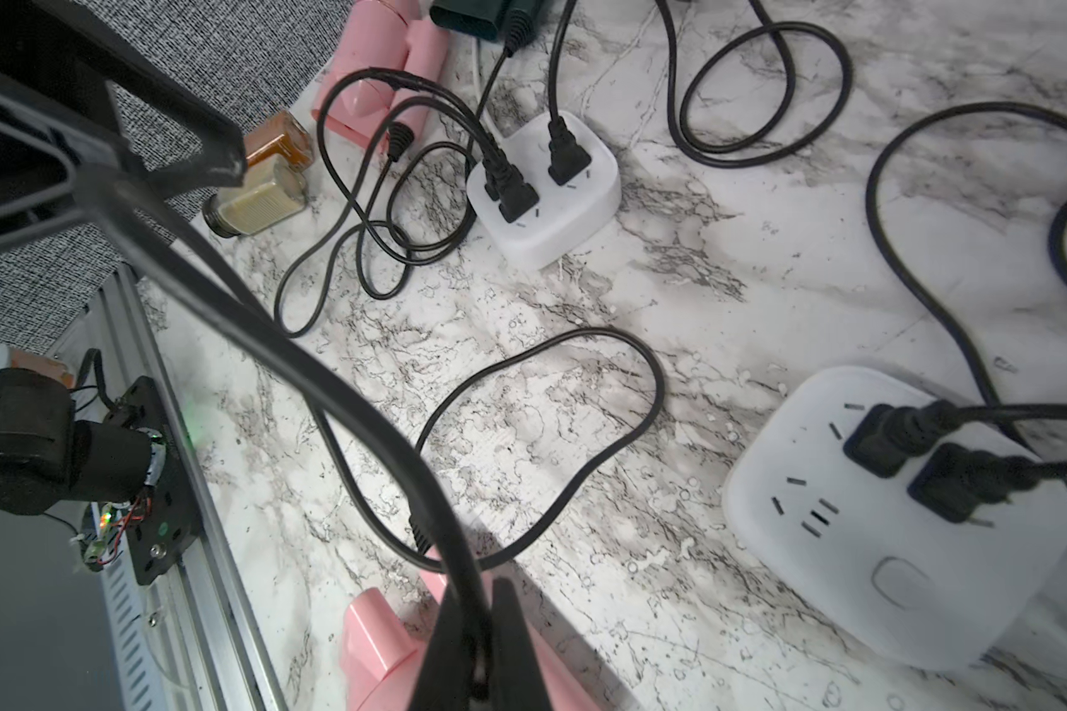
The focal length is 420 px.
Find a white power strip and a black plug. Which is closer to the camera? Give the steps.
White power strip: pixel (574, 209), depth ≈ 29.1 cm
Black plug: pixel (894, 434), depth ≈ 16.8 cm
Depths: 16.8 < 29.1
Closer to the camera: black plug
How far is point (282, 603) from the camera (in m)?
0.316
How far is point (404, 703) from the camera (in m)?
0.202
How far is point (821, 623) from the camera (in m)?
0.199
